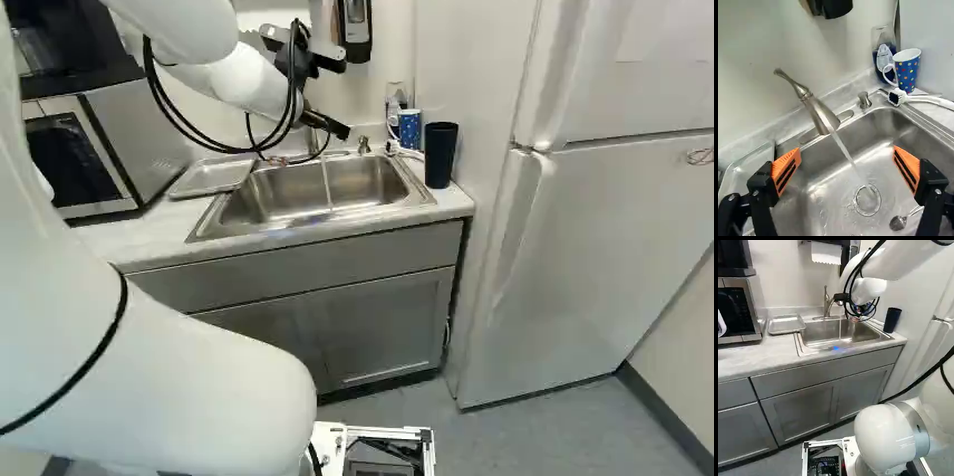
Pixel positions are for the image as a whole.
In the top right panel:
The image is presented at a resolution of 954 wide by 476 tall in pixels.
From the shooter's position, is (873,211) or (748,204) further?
(873,211)

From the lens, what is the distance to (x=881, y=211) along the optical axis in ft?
1.318

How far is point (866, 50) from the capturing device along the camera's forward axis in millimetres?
492

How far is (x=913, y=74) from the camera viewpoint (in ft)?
1.307

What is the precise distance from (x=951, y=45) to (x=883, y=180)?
502 millimetres

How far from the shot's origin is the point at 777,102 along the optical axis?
49.7cm

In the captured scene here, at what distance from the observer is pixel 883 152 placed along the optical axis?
53.5cm

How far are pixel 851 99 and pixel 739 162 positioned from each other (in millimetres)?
576

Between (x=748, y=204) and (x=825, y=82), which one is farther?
(x=825, y=82)

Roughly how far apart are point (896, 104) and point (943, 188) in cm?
36.3

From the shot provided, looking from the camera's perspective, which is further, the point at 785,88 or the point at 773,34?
the point at 785,88

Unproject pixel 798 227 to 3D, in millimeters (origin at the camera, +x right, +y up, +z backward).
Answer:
(-128, -379, -398)

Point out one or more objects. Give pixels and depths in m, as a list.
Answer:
- faucet (815, 112): 0.248 m
- spoon (898, 223): 0.357 m
- white brush (938, 102): 0.354 m
- bottle (882, 55): 0.441 m
- spotted cup (907, 74): 0.397 m

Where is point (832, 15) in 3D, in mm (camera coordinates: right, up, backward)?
(-8, 275, -322)

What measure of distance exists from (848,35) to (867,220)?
0.681 meters

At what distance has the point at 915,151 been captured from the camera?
16.97 inches

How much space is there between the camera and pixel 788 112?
0.524 m

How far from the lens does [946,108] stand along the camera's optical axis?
345 millimetres
